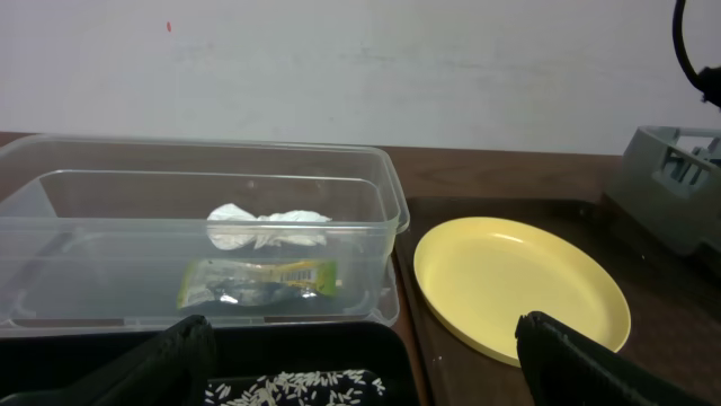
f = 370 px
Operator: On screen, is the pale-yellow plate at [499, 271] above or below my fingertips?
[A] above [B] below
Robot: A
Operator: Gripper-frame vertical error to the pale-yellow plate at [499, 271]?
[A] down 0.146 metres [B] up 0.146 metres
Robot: A
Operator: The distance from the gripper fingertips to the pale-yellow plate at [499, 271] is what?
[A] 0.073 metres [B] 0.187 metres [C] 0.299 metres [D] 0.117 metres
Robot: C
